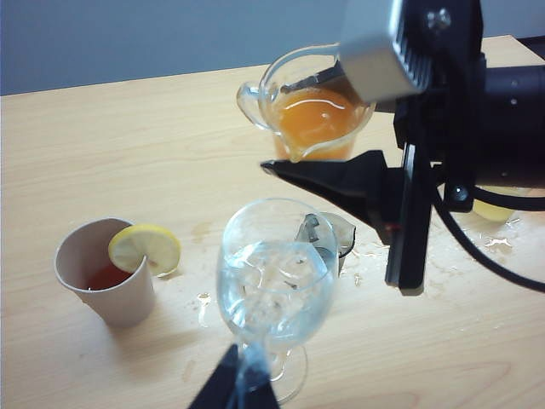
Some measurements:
How far must the arm move sideways so the gripper is aligned with the lemon slice at (x=154, y=242)?
Answer:
left by 3.9 in
In this image, is the handle at (x=249, y=91) less than 3.1 in from the tips of the fingers?
Answer:
no
How far forward must the end effector still travel before its fingertips draw even with the lemon slice at (x=154, y=242)?
Answer:
8.1 in
What distance lies between the cup at (x=125, y=302) and the tips of the gripper?
Answer:
10.9 in
